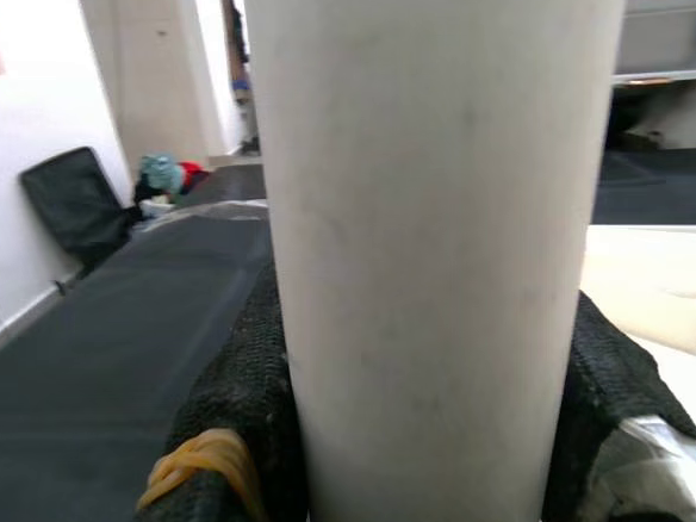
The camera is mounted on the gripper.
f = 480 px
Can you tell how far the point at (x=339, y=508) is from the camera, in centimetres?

6.1 cm

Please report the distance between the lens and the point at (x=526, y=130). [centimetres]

5.2 cm

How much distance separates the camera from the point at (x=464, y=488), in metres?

0.056 m

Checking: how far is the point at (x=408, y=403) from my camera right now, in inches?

2.1 in

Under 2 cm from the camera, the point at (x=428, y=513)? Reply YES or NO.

NO

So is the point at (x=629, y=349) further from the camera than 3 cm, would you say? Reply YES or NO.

YES

